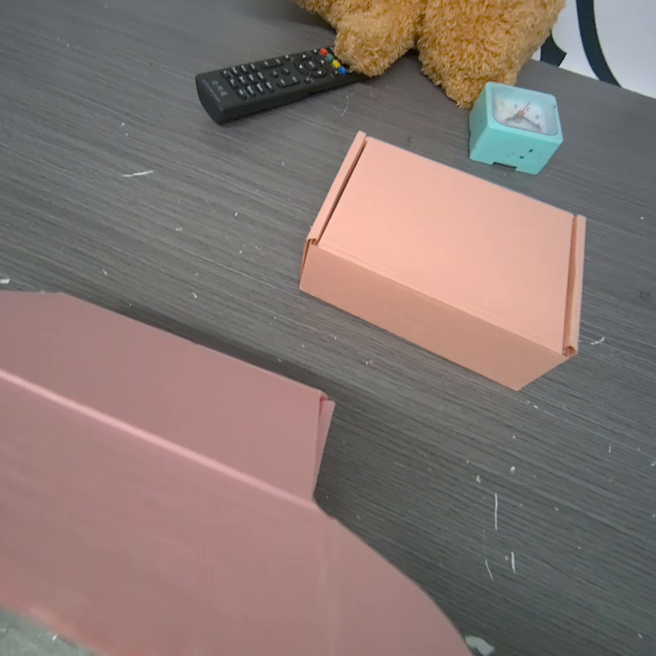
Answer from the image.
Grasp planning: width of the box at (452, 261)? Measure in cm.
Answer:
about 15.3 cm
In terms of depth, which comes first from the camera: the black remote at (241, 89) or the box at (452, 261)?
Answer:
the box
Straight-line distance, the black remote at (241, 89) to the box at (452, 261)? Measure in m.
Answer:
about 0.212 m
